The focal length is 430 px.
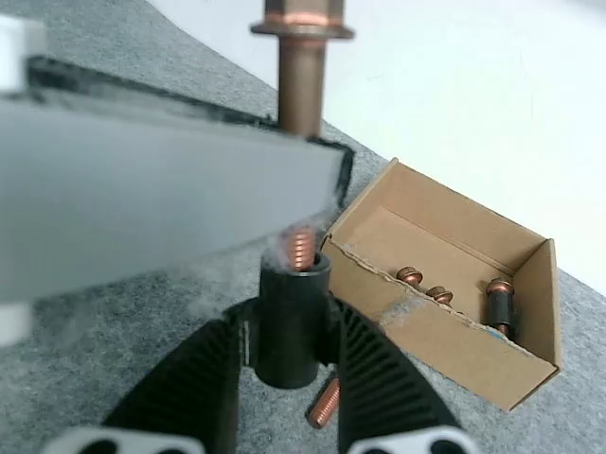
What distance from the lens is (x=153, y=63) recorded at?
1.602ft

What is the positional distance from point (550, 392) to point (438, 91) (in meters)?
0.295

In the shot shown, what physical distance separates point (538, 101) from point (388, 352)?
1.237 ft

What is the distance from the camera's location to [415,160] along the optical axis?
481 millimetres

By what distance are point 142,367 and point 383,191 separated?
0.246 metres

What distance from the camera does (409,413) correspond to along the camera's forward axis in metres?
0.083

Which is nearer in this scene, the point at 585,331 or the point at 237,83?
the point at 585,331

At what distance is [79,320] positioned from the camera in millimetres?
221

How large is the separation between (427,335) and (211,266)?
0.142 meters

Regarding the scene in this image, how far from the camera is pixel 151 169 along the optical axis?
0.048 metres

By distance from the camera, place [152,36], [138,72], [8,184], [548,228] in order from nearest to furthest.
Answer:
1. [8,184]
2. [548,228]
3. [138,72]
4. [152,36]

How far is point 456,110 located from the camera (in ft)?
1.434

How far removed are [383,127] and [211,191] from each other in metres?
0.457

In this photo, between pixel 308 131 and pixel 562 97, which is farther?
pixel 562 97

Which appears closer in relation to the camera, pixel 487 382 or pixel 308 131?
pixel 308 131

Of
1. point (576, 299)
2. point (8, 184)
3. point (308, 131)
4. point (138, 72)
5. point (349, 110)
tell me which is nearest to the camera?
point (8, 184)

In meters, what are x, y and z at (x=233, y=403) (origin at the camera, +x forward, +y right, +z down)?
(0.088, -0.016, 0.036)

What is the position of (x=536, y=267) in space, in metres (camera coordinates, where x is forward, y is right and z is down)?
(0.341, 0.177, 0.032)

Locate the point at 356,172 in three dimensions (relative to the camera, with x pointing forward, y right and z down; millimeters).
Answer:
(450, 45, -58)

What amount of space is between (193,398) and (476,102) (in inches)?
16.45

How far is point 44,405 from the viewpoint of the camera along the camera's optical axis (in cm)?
18.5

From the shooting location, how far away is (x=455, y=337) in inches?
9.86

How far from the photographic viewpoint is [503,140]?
0.422 m
